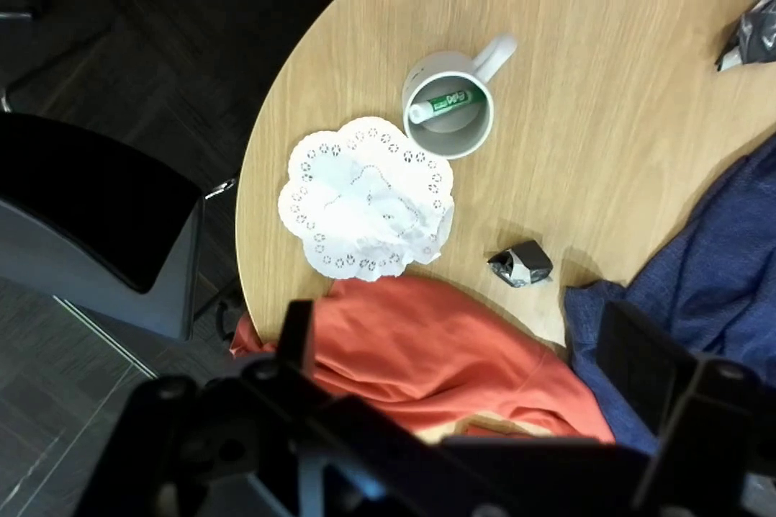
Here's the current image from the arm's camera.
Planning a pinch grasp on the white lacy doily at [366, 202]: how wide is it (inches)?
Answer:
8.7 inches
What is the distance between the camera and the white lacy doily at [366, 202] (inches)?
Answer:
26.3 inches
